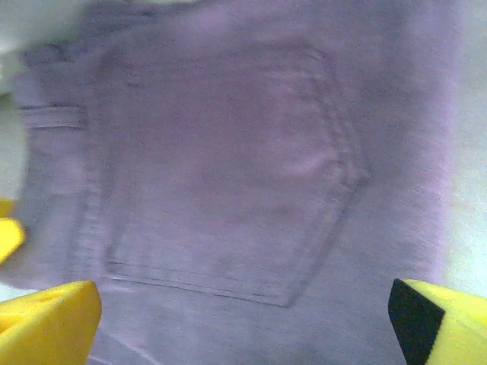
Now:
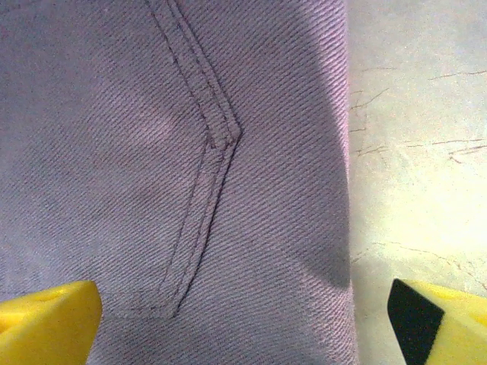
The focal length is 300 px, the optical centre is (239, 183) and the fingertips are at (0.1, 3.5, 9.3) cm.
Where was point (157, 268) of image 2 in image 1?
[280, 266]
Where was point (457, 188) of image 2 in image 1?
out of view
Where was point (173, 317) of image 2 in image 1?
[286, 305]
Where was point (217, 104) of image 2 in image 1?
[352, 157]
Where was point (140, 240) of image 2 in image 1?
[272, 243]
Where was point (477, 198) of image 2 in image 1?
out of view
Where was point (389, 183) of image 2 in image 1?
[474, 233]
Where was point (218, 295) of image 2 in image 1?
[327, 294]
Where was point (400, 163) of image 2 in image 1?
[483, 218]
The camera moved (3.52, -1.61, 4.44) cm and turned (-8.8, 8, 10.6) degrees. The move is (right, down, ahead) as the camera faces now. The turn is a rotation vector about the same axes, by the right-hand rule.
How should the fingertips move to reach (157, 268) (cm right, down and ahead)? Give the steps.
Match in image 1: (280, 266)
Lens distortion: small
Without the rotation = (280, 266) rotated by (8.8, -8, -10.6) degrees = (247, 213)
Disparity in x = 247 − 157 = 90 px
Pixels from centre = 247 − 239 = 8 px
Depth = (focal length × move right − pixels from centre × move ahead) ÷ disparity = (300 × 3.52 − 8 × 4.44) ÷ 90 = (1056 − 35.52) ÷ 90 = 1020.48 ÷ 90 = 11.3 cm
Right of the camera = (x − centre x) × depth ÷ focal length = (157 − 239) × 11.3 ÷ 300 = -3.1 cm
Down from the camera = (y − centre y) × depth ÷ focal length = (268 − 183) × 11.3 ÷ 300 = 3.2 cm
From the fingertips = (right, down, depth) − fingertips = (-3.1, 3.2, 11.3) − (0.1, 3.5, 9.3) = (-3.2, -0.3, 2.0) cm
Between the fingers? no
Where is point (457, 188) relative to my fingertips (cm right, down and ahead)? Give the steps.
Match in image 1: out of view, so can't triangulate
Depth by eye ≈ 9.2 cm
Right of the camera = (x − centre x) × depth ÷ focal length = (457 − 239) × 9.2 ÷ 300 = 6.7 cm
Down from the camera = (y − centre y) × depth ÷ focal length = (188 − 183) × 9.2 ÷ 300 = 0.2 cm
From the fingertips = (right, down, depth) − fingertips = (6.7, 0.2, 9.2) − (0.1, 3.5, 9.3) = (6.6, -3.3, -0.1) cm
Between the fingers? no
